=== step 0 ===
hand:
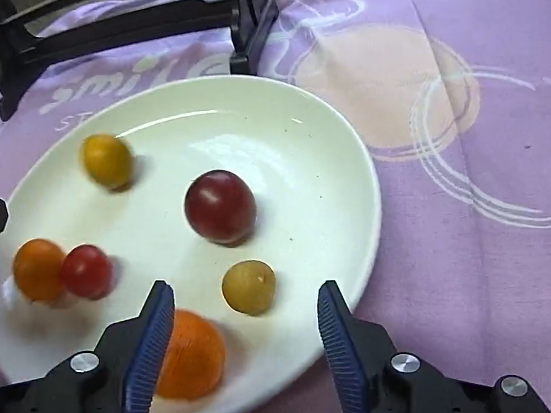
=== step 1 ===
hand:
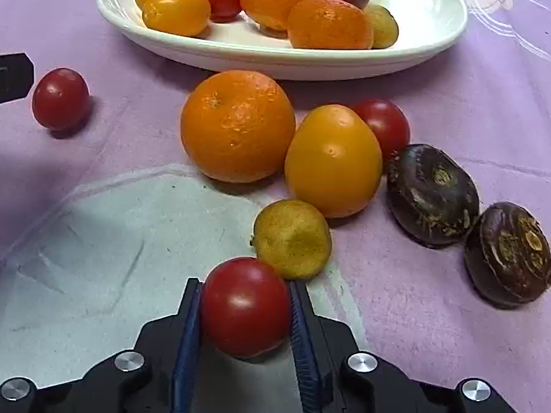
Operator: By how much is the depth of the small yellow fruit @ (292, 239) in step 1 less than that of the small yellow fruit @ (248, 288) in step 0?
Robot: 5.2 centimetres
